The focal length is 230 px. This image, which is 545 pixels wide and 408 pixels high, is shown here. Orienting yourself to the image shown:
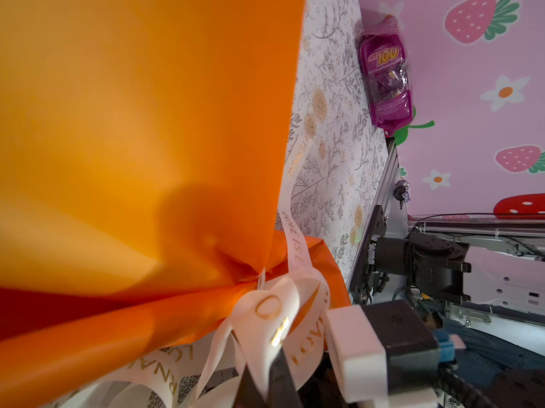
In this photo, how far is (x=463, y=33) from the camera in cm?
43.0

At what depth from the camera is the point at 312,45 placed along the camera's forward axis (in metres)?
0.296

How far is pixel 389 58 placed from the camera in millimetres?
394

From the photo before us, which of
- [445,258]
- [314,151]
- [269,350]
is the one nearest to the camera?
[269,350]

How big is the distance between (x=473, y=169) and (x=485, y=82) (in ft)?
0.633

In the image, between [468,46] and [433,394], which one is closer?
[433,394]

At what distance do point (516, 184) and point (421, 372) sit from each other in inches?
26.46

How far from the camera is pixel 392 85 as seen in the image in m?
0.416

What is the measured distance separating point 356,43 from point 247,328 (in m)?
0.468

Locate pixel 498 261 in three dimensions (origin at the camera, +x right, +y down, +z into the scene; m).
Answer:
(0.295, 0.072, 0.303)

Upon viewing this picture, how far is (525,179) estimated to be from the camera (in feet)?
1.733

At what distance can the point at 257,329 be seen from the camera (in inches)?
3.10

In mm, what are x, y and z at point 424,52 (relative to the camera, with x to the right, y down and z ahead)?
(301, -279, 471)

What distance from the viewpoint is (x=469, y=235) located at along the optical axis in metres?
0.638

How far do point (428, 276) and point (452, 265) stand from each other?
38 mm

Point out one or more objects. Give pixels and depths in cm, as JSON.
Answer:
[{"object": "purple snack bag", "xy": [387, 77], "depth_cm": 41.2}, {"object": "cream ribbon", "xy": [279, 318], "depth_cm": 8.2}]

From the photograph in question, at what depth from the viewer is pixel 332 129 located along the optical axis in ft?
1.107

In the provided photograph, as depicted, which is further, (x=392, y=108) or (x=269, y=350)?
(x=392, y=108)
